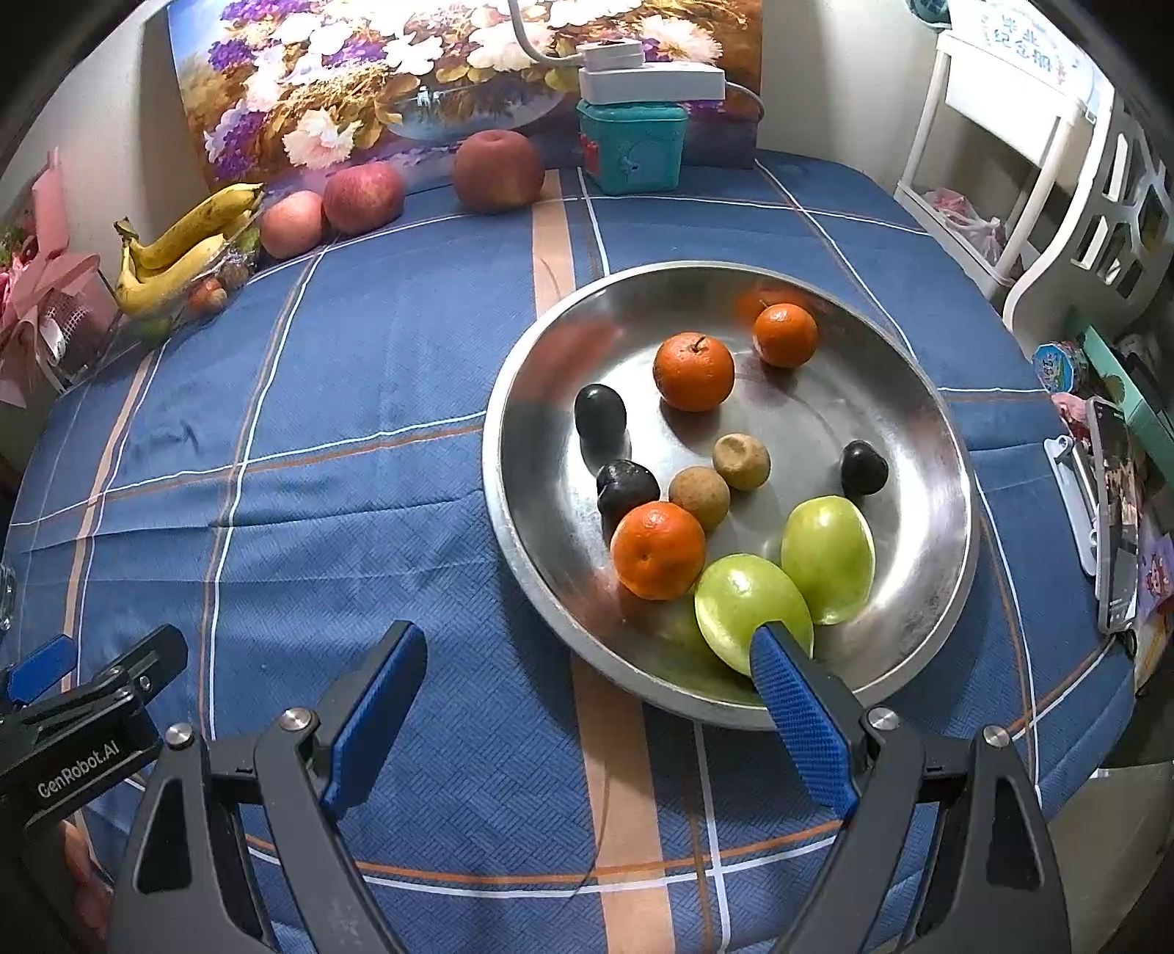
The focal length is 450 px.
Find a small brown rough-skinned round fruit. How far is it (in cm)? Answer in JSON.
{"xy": [739, 455], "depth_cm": 18.6}
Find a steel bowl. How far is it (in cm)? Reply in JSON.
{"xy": [862, 389], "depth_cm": 21.8}
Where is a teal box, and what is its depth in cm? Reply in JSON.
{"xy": [633, 144], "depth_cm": 28.0}
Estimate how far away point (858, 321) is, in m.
0.21
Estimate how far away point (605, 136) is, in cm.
27.6
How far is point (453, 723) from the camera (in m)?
0.16
